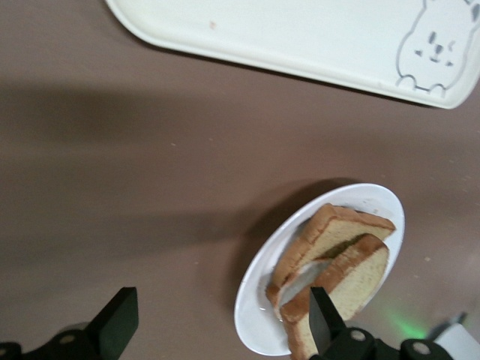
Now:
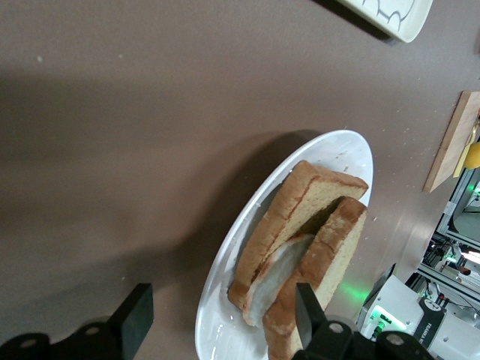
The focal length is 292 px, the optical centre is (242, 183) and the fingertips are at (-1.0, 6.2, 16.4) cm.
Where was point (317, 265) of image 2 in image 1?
[328, 281]
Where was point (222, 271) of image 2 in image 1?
[260, 272]
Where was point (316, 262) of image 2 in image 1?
[328, 279]
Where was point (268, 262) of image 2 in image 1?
[296, 273]
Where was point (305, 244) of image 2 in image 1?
[326, 265]
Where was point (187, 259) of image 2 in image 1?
[238, 261]
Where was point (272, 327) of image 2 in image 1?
[285, 315]
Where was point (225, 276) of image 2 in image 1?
[263, 278]
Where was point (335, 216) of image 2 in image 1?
[352, 248]
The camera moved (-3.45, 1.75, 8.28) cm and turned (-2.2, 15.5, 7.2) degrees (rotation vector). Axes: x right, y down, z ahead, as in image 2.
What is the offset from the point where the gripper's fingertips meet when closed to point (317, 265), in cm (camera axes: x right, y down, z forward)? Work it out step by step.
Same point in image 1: (328, 281)
Lens distortion: small
Corrected for the turn = (328, 281) rotated by (2.2, -15.5, -7.2) degrees = (256, 258)
Shift in x = 256 - 317 = -61 px
Pixels from centre = 256 - 242 = 14 px
Depth = (focal length * move right - pixels from centre * move ahead) / shift = (292 * (-3.45) - 14 * 8.28) / (-61) = (-1007.4 - 115.92) / (-61) = -1123.32 / (-61) = 18.4 cm
Right of the camera = (x - centre x) * depth / focal length = (317 - 242) * 18.4 / 292 = 4.7 cm
Down from the camera = (y - centre y) * depth / focal length = (265 - 183) * 18.4 / 292 = 5.2 cm
Offset = (right, down, depth) - fingertips = (4.7, 5.2, 18.4) - (-1.0, 6.2, 16.4) = (5.7, -1.0, 2.0) cm
Between the fingers? no
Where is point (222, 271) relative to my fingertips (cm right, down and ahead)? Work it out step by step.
Same point in image 1: (260, 272)
Lens distortion: small
Corrected for the turn = (260, 272) rotated by (2.2, -15.5, -7.2) degrees = (191, 263)
Shift in x = 191 - 222 = -31 px
Pixels from centre = 191 - 242 = -51 px
Depth = (focal length * move right - pixels from centre * move ahead) / shift = (292 * (-3.45) - (-51) * 8.28) / (-31) = (-1007.4 - (-422.28)) / (-31) = -585.12 / (-31) = 18.9 cm
Right of the camera = (x - centre x) * depth / focal length = (222 - 242) * 18.9 / 292 = -1.3 cm
Down from the camera = (y - centre y) * depth / focal length = (271 - 183) * 18.9 / 292 = 5.7 cm
Offset = (right, down, depth) - fingertips = (-1.3, 5.7, 18.9) - (-1.0, 6.2, 16.4) = (-0.3, -0.5, 2.5) cm
Between the fingers? no
